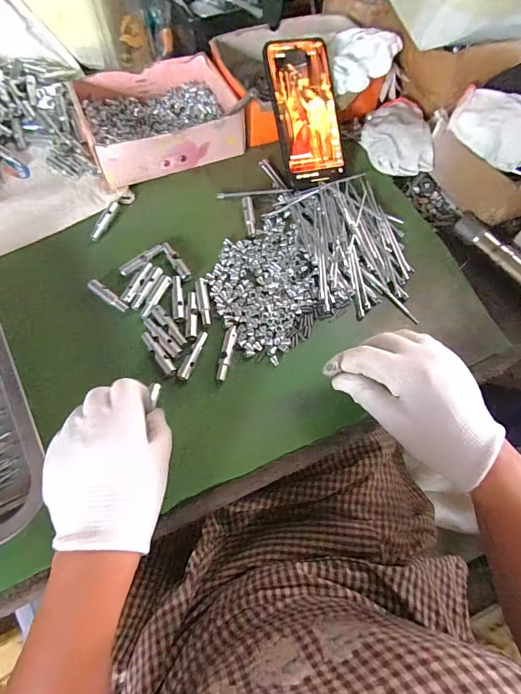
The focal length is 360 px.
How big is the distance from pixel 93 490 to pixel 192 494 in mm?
84

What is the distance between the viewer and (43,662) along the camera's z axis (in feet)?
0.738

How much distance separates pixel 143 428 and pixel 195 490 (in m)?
0.073

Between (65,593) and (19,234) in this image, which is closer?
(65,593)

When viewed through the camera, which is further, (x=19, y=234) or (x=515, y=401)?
(x=515, y=401)

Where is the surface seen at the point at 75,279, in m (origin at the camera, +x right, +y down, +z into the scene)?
(-0.195, -0.071, 0.384)

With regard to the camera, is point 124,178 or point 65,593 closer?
point 65,593

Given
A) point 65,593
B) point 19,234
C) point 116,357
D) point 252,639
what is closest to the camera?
point 65,593

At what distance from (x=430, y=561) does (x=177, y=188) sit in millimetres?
520

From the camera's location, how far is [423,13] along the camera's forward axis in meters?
0.375

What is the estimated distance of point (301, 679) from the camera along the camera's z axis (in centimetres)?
22.1

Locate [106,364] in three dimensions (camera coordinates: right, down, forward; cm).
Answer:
(-14.7, 1.7, 34.7)

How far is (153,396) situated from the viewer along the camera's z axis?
0.328 metres

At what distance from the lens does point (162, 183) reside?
1.460 feet

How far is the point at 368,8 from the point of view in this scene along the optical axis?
0.490 m

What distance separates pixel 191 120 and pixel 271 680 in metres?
0.553

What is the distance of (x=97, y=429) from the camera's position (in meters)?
0.259

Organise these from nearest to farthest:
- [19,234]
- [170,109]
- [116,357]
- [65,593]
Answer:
[65,593]
[116,357]
[19,234]
[170,109]

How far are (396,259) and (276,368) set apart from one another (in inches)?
7.20

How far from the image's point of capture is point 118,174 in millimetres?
414

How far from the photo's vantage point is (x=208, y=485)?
1.009 ft

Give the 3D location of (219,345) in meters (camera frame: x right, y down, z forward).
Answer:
(-0.040, -0.001, 0.359)

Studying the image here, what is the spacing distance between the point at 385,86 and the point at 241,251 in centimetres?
29.6
